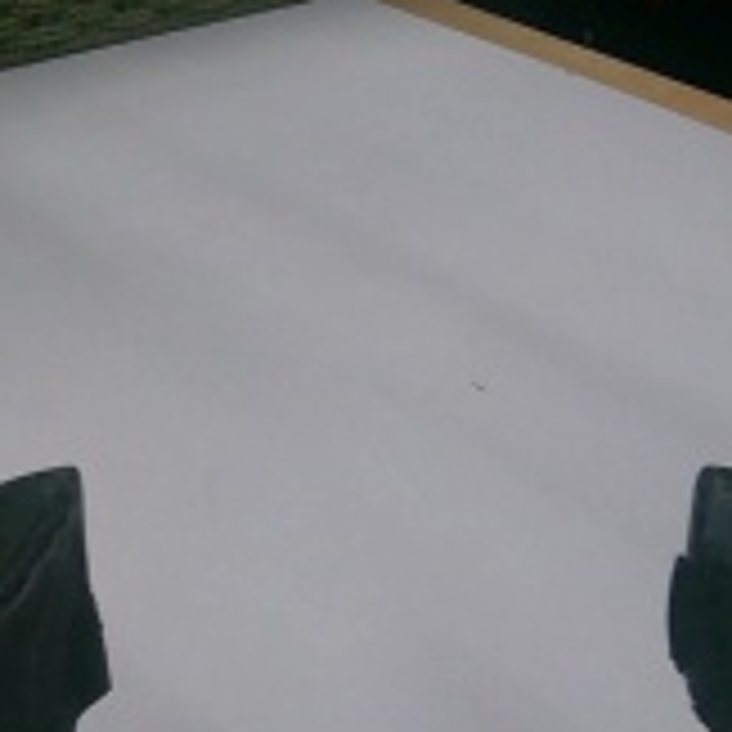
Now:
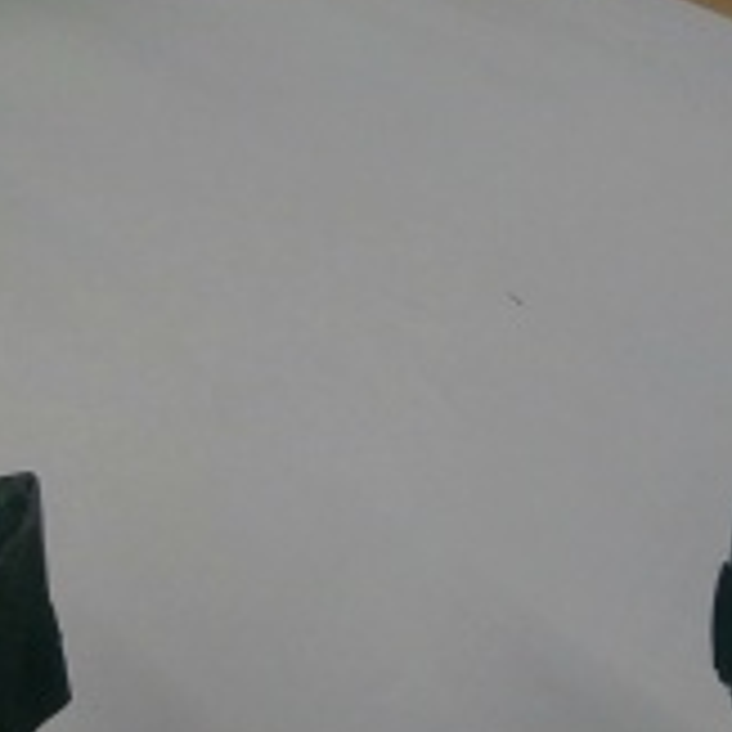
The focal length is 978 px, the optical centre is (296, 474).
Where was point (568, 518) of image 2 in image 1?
[525, 589]
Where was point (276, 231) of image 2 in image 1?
[263, 330]
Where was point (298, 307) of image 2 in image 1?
[282, 401]
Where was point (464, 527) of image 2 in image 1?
[430, 599]
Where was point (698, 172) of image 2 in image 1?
[654, 265]
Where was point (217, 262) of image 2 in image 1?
[209, 361]
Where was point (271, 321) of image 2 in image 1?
[257, 414]
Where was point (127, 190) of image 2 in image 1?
[128, 296]
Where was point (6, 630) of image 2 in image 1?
on the gripper
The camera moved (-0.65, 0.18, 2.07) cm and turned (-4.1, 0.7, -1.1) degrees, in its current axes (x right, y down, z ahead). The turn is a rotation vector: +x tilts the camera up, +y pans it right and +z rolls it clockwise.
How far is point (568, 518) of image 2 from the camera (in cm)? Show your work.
In image 1: (525, 589)
Lens distortion: small
Corrected for the turn = (525, 589) rotated by (4.1, -0.7, 1.1) degrees = (510, 523)
Shift in x = 510 − 568 = -58 px
Pixels from centre = 510 − 296 = 214 px
Depth = (focal length × move right − pixels from centre × move ahead) / shift = (978 × (-0.65) − 214 × 2.07) / (-58) = (-635.7 − 442.98) / (-58) = -1078.68 / (-58) = 18.6 cm
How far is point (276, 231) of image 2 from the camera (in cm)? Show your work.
In image 1: (263, 330)
Lens distortion: small
Corrected for the turn = (263, 330) rotated by (4.1, -0.7, 1.1) degrees = (254, 257)
Shift in y = 257 − 231 = 26 px
Pixels from centre = 257 − 474 = -217 px
Depth = (focal length × move down − pixels from centre × move ahead) / shift = (978 × 0.18 − (-217) × 2.07) / 26 = (176.04 − (-449.19)) / 26 = 625.23 / 26 = 24.0 cm
